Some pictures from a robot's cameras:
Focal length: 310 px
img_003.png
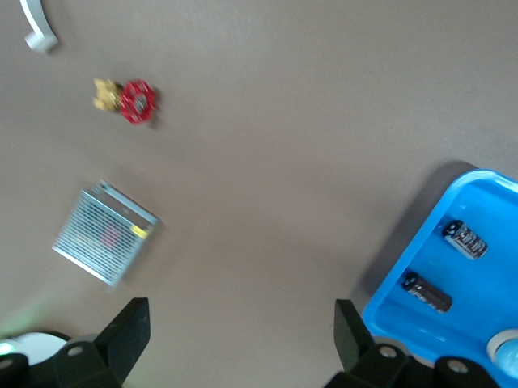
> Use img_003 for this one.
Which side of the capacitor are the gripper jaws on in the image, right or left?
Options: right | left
left
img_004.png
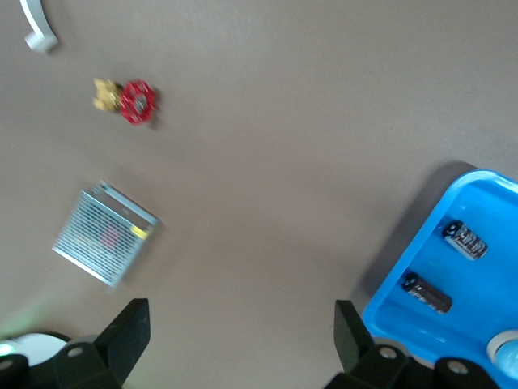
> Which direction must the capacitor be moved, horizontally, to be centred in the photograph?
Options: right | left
left
